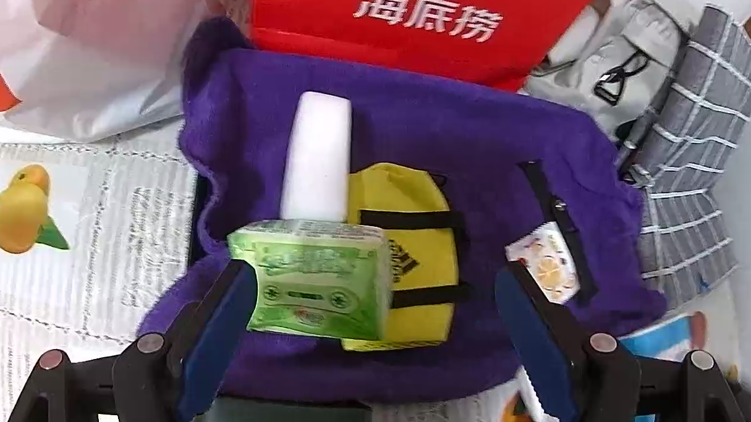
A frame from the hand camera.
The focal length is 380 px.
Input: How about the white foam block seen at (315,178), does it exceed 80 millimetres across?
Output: No
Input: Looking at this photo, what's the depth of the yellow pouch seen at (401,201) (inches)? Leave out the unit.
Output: 9.0
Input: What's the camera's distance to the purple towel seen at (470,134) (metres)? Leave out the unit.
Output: 0.305
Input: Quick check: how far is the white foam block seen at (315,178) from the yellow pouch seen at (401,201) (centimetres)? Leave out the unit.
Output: 6.3
